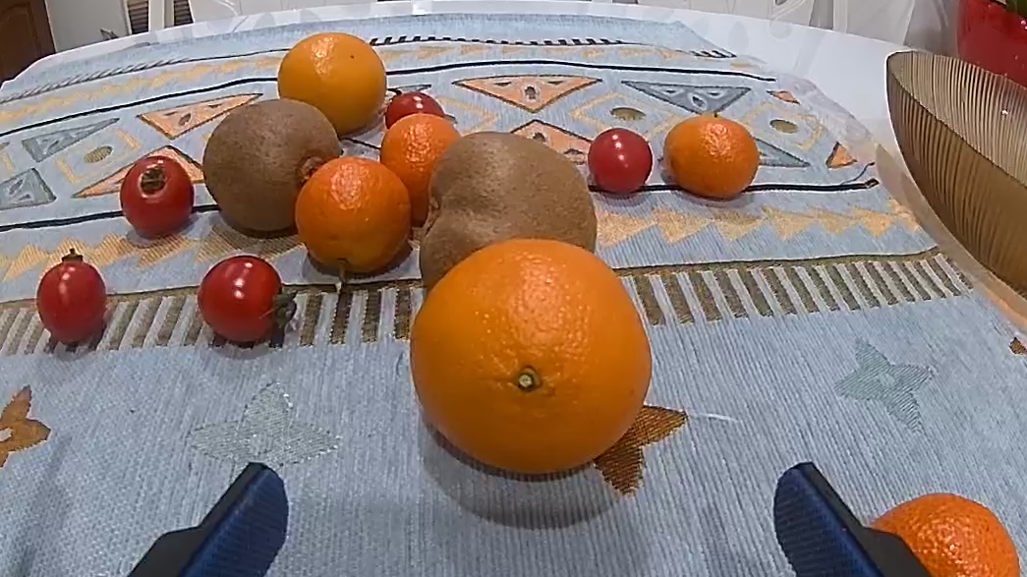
the large orange located at (528, 340) width: 5.5 cm.
the large orange located at (528, 340) distance from viewpoint: 12.6 cm.
range to the amber ribbed bowl located at (1003, 176): 19.5 cm.
